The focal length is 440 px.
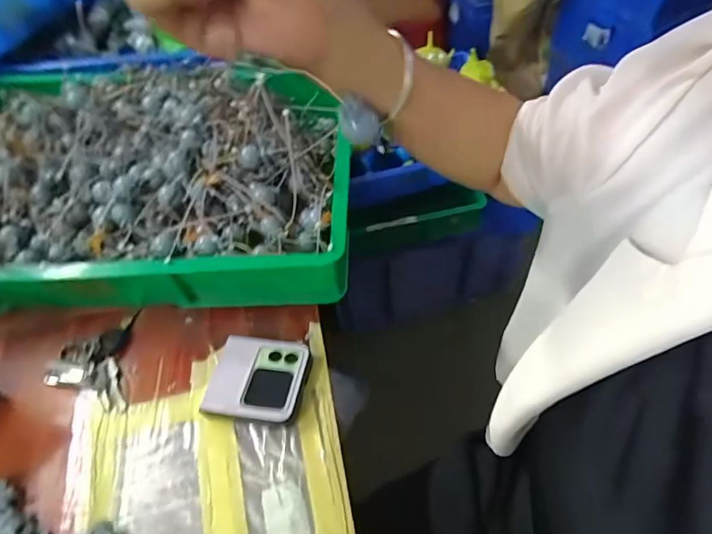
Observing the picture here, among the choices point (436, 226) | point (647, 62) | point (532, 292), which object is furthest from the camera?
point (436, 226)

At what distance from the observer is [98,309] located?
51.5 centimetres

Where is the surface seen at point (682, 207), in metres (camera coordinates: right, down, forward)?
(0.166, -0.030, 0.213)

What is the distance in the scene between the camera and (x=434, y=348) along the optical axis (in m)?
1.287

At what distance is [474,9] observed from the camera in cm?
210.3

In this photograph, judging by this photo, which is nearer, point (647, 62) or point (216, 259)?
point (647, 62)

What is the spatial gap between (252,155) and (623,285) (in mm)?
393

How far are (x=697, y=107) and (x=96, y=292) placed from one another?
528 millimetres

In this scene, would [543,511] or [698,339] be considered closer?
[698,339]

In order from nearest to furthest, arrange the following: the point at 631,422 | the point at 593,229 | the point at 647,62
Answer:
the point at 631,422
the point at 647,62
the point at 593,229

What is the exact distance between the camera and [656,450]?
0.653 feet

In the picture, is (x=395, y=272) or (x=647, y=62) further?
(x=395, y=272)

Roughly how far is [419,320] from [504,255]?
0.307 m

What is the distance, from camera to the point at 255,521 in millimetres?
367

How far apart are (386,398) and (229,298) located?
0.859 m

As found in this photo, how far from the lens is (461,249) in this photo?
1.182 metres

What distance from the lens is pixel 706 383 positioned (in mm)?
183

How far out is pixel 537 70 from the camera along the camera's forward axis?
207.9 centimetres

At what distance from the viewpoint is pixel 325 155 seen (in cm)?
57.4

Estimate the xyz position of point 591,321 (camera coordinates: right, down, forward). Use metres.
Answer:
(0.128, 0.030, 0.231)

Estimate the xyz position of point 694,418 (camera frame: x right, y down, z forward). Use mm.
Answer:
(150, 67, 187)

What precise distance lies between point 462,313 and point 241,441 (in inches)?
38.32

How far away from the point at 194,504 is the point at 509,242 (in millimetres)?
1023
